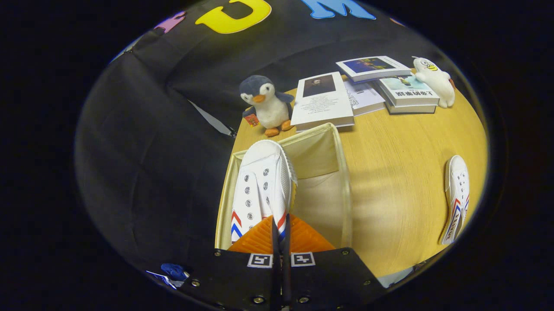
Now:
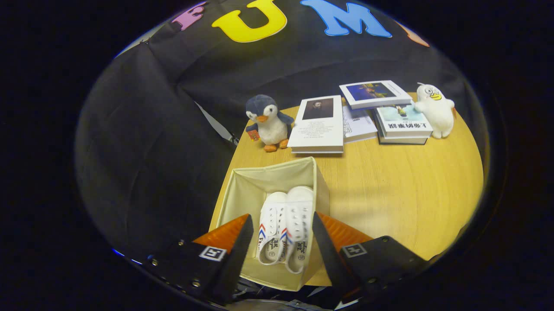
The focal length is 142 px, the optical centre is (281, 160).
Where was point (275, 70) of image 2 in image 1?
[266, 56]
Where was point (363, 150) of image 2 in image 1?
[374, 122]
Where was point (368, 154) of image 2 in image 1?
[380, 125]
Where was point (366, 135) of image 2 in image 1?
[374, 106]
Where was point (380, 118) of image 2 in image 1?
[385, 88]
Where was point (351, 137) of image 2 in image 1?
[359, 108]
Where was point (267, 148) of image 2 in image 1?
[268, 132]
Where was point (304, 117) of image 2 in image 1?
[304, 95]
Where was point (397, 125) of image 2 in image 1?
[405, 93]
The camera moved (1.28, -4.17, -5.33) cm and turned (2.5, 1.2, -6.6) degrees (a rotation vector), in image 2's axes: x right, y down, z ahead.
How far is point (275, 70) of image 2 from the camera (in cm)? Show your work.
Match in image 1: (266, 56)
Lens distortion: too large to triangulate
Depth by eye ≈ 56.9 cm
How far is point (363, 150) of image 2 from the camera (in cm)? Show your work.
Match in image 1: (374, 122)
Lens distortion: too large to triangulate
Depth by eye ≈ 37.8 cm
